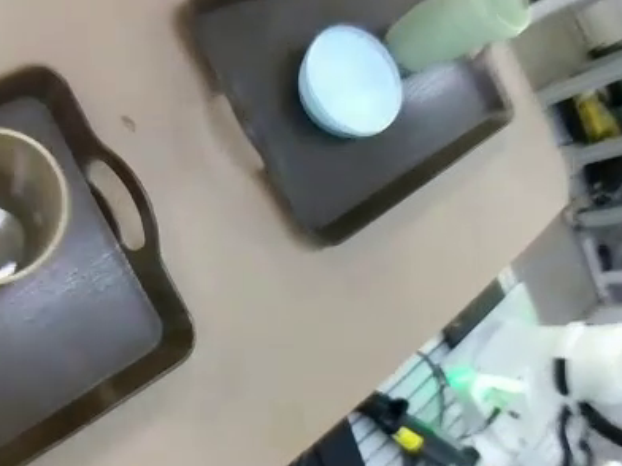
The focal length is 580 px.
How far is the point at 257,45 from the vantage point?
23.56 inches

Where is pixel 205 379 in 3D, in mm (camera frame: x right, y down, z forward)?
(-98, 136, 517)

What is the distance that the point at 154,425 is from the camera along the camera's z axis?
18.98 inches

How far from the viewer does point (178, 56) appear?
54.4 cm

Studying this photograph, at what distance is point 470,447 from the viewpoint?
0.849 m

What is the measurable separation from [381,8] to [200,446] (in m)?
0.582

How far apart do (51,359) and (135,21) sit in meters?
0.327

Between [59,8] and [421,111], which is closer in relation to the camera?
[59,8]

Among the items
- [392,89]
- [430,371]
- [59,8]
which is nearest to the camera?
[59,8]

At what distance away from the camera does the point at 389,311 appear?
67.2cm

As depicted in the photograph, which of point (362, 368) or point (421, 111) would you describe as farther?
point (421, 111)

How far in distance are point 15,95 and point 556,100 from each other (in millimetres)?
2155

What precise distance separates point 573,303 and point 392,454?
192.5cm

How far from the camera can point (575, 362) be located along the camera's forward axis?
0.718 metres

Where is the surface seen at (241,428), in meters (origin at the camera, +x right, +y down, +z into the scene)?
(-0.066, 0.190, 0.534)

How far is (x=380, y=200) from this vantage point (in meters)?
0.647

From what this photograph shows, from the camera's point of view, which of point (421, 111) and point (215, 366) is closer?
point (215, 366)

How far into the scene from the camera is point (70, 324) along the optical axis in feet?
1.464

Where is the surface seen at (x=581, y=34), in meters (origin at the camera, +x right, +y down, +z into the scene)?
(1.380, -1.026, 2.603)

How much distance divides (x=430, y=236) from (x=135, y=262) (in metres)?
0.393

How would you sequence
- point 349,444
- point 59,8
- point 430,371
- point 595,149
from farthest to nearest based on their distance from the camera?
point 595,149 > point 430,371 > point 349,444 > point 59,8

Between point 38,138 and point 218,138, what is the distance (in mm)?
177

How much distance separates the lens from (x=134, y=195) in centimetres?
49.6
